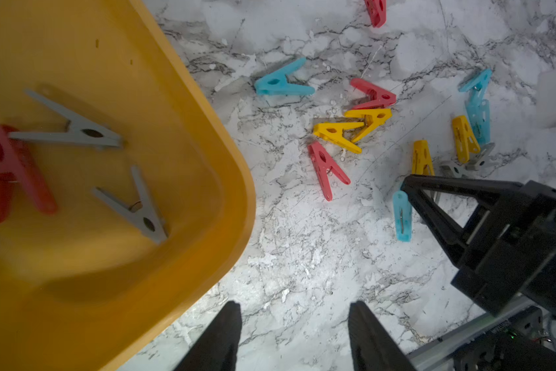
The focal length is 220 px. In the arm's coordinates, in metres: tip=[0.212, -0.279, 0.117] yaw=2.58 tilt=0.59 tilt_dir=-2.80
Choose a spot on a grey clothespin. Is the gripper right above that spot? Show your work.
Grey clothespin: at (143, 217)
Spot straight below the gripper: (244, 245)
Gap right in the image ≈ -0.072 m
Gap up in the image ≈ 0.029 m
Image right, in the arm's axes = (cos(yaw), sin(yaw)) = (cos(2.58), sin(2.58)) = (-0.846, 0.533)
Image up, in the arm's axes = (-sin(yaw), cos(yaw)) = (-0.533, -0.846)
Move = gap right × image right + gap up × image up = -0.072 × (-0.846, 0.533) + 0.029 × (-0.533, -0.846) = (0.045, -0.063) m
Target = tip + move = (0.212, -0.279) + (0.045, -0.063) = (0.257, -0.342) m
Distance to move = √(0.045² + (-0.063)²) = 0.077 m
Lined up (within 0.02 m)? 0.077 ≥ 0.02, so no
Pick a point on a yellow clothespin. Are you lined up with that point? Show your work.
Yellow clothespin: at (329, 131)
Spot straight below the gripper: (244, 245)
Gap right in the image ≈ 0.082 m
Gap up in the image ≈ 0.098 m
Image right, in the arm's axes = (cos(yaw), sin(yaw)) = (cos(2.58), sin(2.58)) = (-0.846, 0.533)
Image up, in the arm's axes = (-sin(yaw), cos(yaw)) = (-0.533, -0.846)
Move = gap right × image right + gap up × image up = 0.082 × (-0.846, 0.533) + 0.098 × (-0.533, -0.846) = (-0.122, -0.039) m
Target = tip + move = (0.212, -0.279) + (-0.122, -0.039) = (0.090, -0.318) m
Distance to move = √((-0.122)² + (-0.039)²) = 0.128 m
Lined up (within 0.02 m)? 0.128 ≥ 0.02, so no
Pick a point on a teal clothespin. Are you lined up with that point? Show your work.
Teal clothespin: at (403, 208)
Spot straight below the gripper: (244, 245)
Gap right in the image ≈ 0.146 m
Gap up in the image ≈ 0.027 m
Image right, in the arm's axes = (cos(yaw), sin(yaw)) = (cos(2.58), sin(2.58)) = (-0.846, 0.533)
Image up, in the arm's axes = (-sin(yaw), cos(yaw)) = (-0.533, -0.846)
Move = gap right × image right + gap up × image up = 0.146 × (-0.846, 0.533) + 0.027 × (-0.533, -0.846) = (-0.138, 0.055) m
Target = tip + move = (0.212, -0.279) + (-0.138, 0.055) = (0.074, -0.224) m
Distance to move = √((-0.138)² + 0.055²) = 0.149 m
Lined up (within 0.02 m)? 0.149 ≥ 0.02, so no
